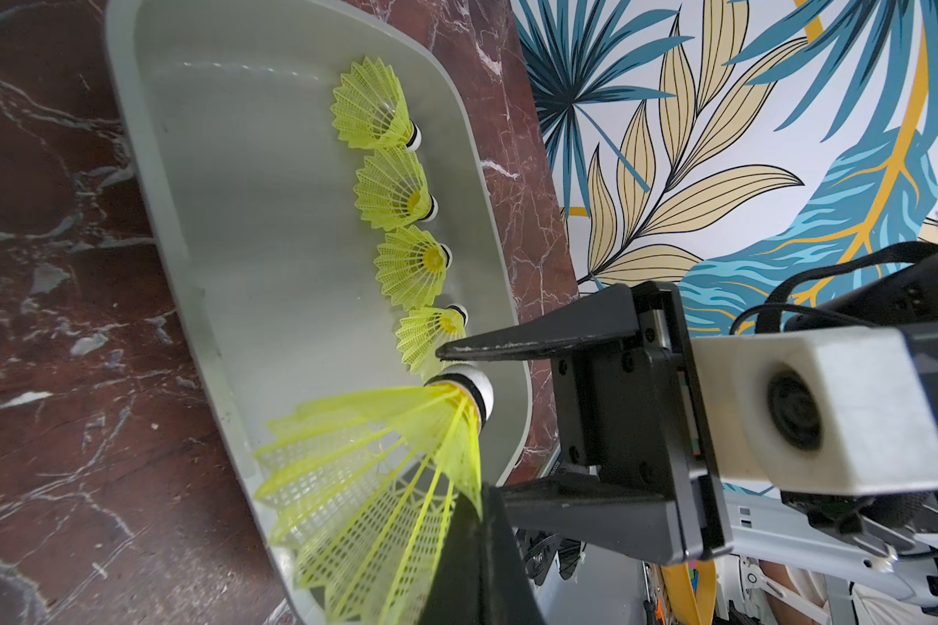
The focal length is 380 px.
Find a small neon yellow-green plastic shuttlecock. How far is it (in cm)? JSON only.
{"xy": [395, 201], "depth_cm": 31.7}
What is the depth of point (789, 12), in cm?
48.9
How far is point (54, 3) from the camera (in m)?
0.183
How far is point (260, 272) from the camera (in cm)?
24.1
